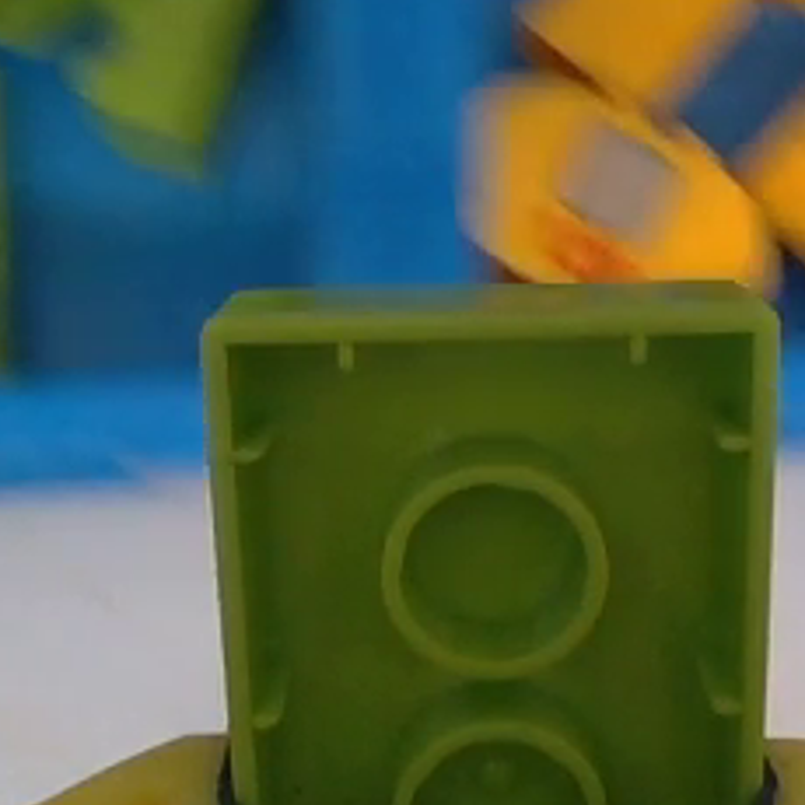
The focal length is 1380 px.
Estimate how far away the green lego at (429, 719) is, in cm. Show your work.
True size ~ 3.0 cm
Edge pixels: (232, 719), (761, 719)
Size in the image = 761 - 232 = 529 px
Depth = focal length * true size / size in the image = 1380 * 3.0 / 529 = 7.8 cm
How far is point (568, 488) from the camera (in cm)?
7.8
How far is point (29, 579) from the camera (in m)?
0.270
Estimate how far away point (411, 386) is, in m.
0.079
